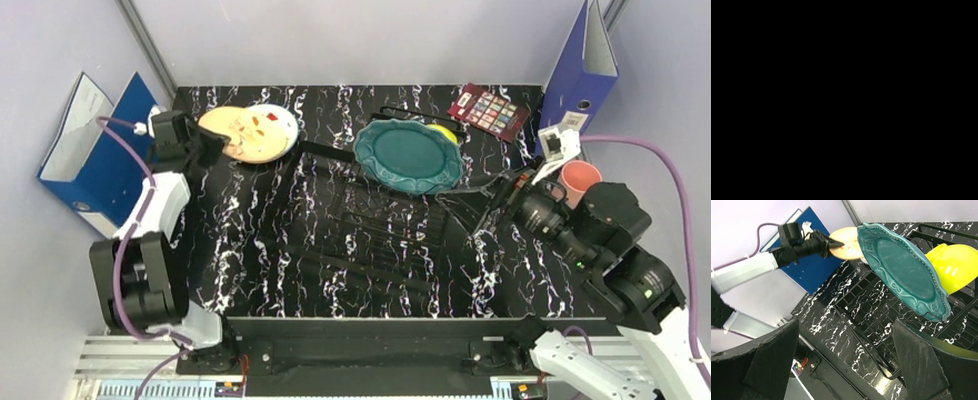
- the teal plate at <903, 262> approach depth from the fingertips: 13 centimetres.
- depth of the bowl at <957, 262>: 25 centimetres.
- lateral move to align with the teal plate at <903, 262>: Right by 9 centimetres.
